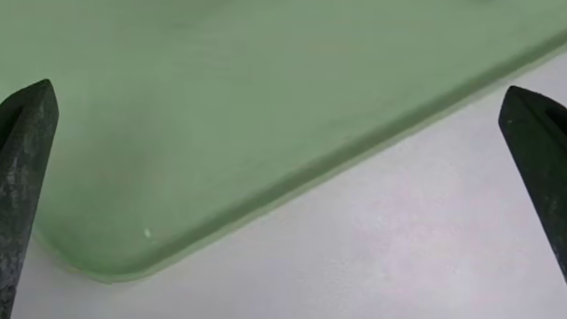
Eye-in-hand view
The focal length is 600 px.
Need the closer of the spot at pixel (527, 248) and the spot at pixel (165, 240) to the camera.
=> spot at pixel (165, 240)
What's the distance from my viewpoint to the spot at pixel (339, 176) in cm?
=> 26.7
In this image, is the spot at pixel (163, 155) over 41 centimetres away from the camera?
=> Nope
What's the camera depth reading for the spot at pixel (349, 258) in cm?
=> 26.6
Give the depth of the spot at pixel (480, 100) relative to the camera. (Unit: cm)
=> 28.6
